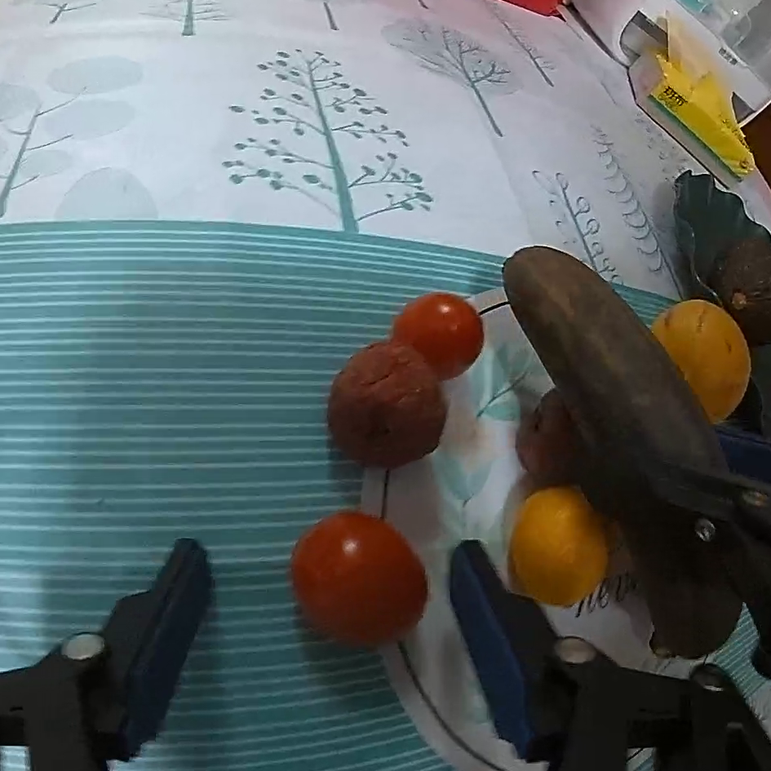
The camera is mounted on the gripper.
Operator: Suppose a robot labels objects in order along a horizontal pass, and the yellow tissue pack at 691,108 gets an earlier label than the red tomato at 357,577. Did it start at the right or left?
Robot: Right
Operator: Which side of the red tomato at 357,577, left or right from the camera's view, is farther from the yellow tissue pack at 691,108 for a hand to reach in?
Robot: Left
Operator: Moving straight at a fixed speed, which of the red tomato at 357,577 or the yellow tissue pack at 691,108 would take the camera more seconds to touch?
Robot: The yellow tissue pack
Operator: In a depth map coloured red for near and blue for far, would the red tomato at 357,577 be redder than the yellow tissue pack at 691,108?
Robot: Yes
